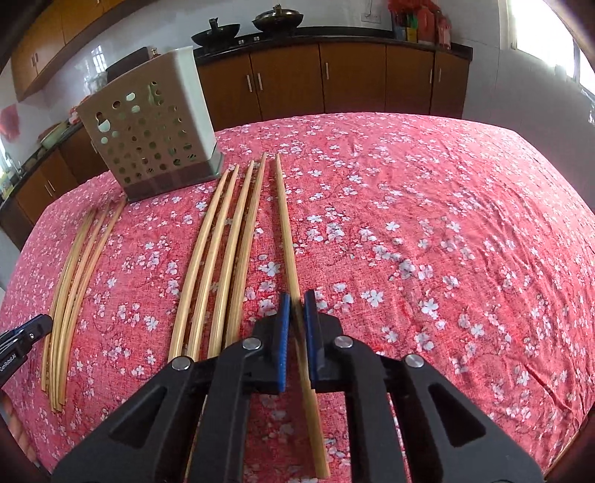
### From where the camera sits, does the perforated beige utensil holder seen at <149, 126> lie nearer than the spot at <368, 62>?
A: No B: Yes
B

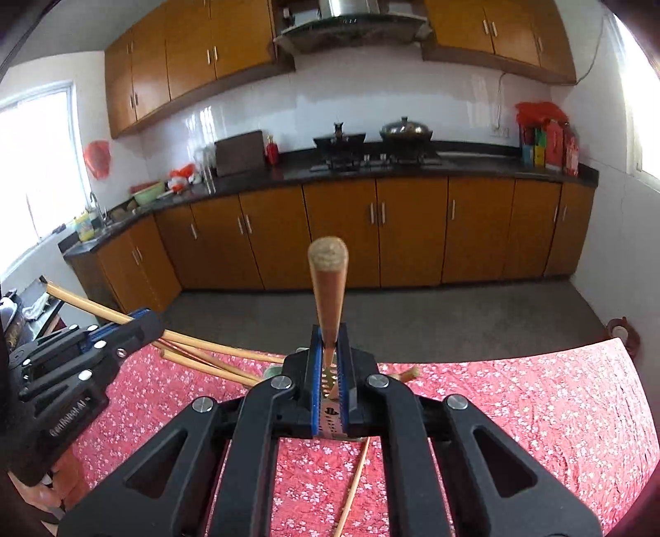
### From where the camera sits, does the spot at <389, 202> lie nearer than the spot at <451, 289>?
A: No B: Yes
B

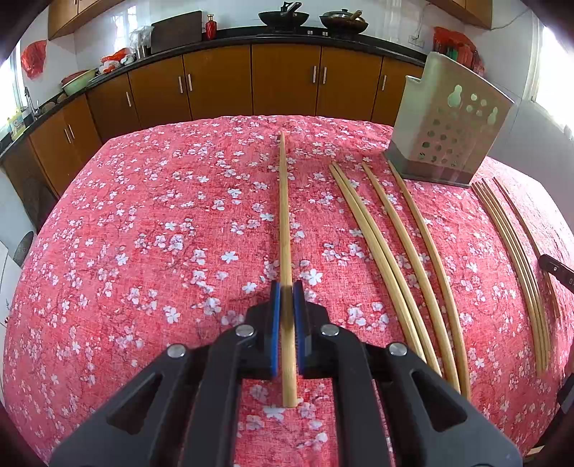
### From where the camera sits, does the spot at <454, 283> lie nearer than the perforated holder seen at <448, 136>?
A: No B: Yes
B

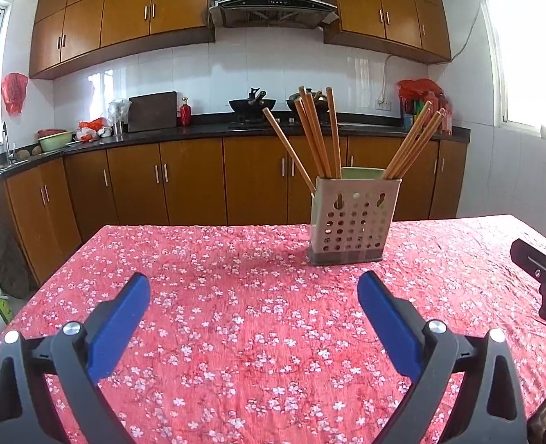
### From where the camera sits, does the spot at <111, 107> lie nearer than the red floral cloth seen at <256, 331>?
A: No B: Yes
A

